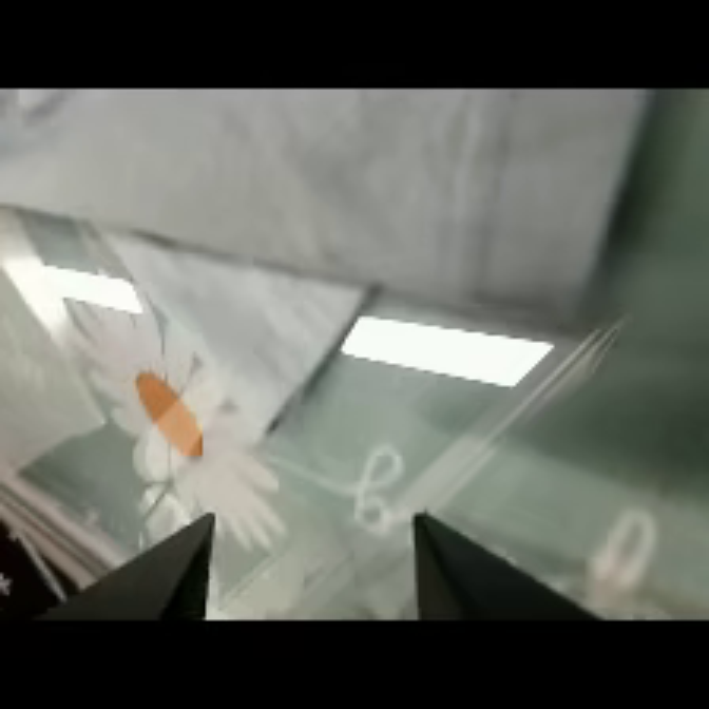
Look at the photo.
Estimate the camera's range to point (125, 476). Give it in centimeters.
36.8 cm.
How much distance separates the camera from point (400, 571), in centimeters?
21.5 cm.
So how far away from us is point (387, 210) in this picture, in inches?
5.6 in.
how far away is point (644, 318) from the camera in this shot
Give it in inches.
4.6 in.
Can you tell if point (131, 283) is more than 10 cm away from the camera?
Yes.
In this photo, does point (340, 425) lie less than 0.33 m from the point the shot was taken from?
Yes.
